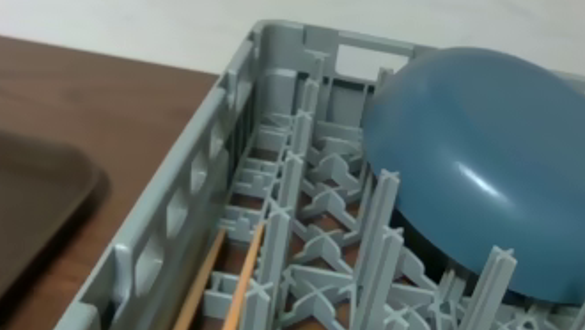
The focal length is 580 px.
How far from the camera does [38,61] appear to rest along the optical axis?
590mm

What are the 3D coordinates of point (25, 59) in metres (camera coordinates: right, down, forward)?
(-0.270, -0.107, 0.590)

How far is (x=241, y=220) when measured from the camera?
14.66 inches

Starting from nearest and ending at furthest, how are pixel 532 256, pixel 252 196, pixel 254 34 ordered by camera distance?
pixel 532 256, pixel 252 196, pixel 254 34

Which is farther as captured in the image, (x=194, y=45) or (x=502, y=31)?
(x=194, y=45)

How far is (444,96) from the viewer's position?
13.32 inches

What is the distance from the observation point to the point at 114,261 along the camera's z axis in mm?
218

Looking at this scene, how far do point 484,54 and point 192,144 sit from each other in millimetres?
215

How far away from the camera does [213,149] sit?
360mm

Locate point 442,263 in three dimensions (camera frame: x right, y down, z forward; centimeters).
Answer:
(9.8, 6.5, 37.4)

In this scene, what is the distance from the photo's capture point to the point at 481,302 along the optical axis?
0.27 metres

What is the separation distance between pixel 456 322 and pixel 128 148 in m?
0.29

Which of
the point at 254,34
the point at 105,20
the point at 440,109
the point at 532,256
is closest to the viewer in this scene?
the point at 532,256

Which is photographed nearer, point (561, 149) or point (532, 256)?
point (532, 256)

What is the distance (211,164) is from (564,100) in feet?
0.76

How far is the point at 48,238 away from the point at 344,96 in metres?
0.28

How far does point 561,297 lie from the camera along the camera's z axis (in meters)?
0.31

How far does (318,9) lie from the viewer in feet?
1.90

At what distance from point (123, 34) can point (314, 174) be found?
29.6 cm

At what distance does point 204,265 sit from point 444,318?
0.14m

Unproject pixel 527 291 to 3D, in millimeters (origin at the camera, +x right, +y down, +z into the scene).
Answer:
(127, 69, 306)

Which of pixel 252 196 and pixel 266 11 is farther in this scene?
pixel 266 11

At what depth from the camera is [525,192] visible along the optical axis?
0.30 metres
